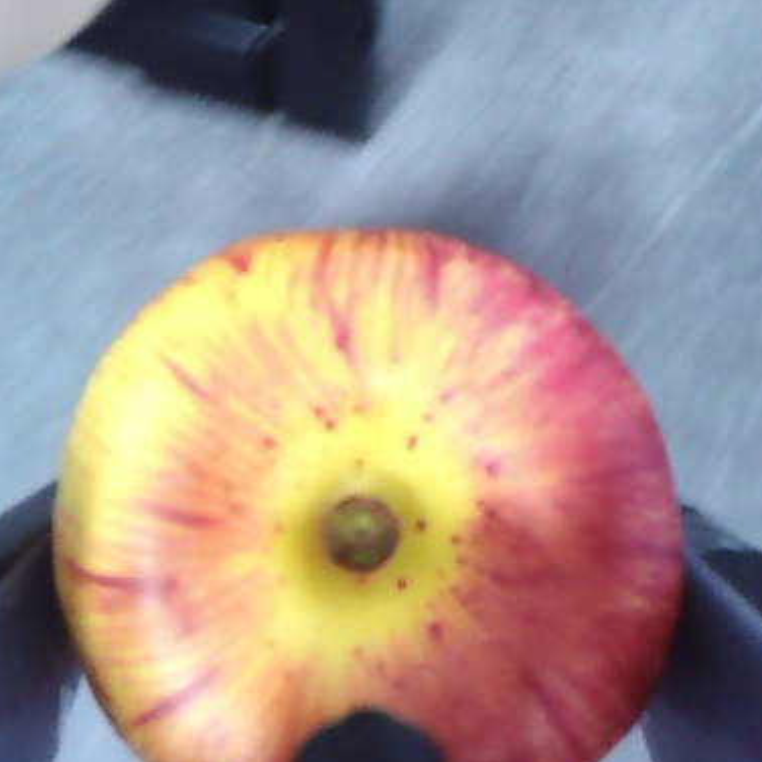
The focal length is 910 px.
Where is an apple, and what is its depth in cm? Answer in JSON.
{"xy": [367, 481], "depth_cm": 8.7}
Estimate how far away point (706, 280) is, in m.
0.18
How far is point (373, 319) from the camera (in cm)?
8.9
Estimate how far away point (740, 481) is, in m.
0.17
